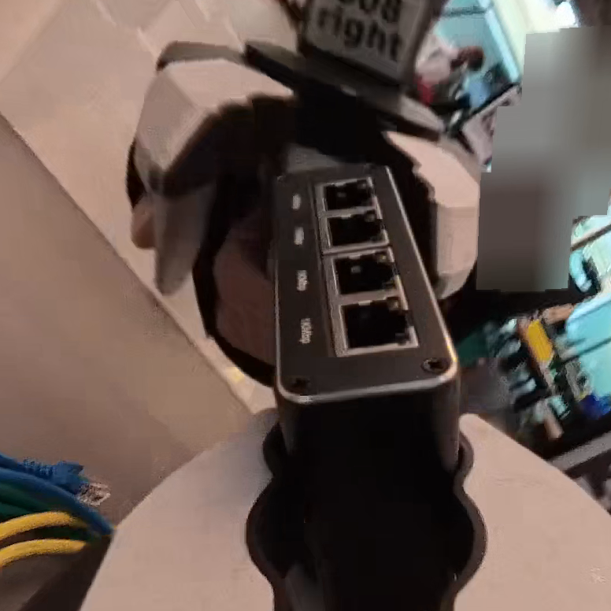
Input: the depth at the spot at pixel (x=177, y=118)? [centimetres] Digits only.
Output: 15.5
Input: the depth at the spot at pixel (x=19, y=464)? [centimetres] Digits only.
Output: 27.7
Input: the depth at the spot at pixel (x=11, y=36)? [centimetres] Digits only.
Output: 50.1
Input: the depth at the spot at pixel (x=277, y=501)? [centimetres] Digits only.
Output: 9.9
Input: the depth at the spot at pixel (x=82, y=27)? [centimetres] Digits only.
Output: 40.3
